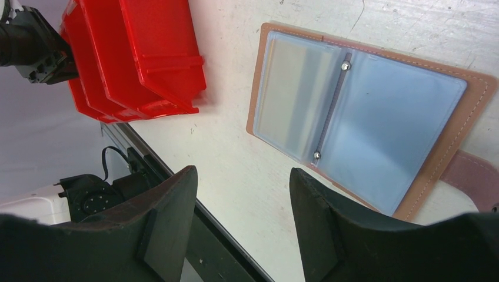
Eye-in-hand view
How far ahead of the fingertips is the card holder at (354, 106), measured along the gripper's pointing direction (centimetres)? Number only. 4.9
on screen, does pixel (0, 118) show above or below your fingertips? above
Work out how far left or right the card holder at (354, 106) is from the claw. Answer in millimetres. 77 to the right
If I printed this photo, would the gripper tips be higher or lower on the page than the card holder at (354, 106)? lower
